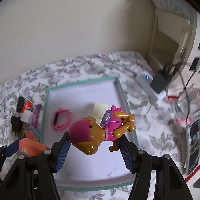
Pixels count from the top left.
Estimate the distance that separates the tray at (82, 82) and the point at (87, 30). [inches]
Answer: 11 in
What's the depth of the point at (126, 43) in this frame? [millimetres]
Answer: 417 mm
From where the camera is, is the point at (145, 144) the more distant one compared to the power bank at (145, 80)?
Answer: no
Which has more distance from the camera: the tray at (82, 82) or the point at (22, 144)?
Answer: the tray at (82, 82)
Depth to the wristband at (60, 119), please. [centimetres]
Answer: 24 cm
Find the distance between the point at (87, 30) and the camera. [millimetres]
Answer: 345 mm
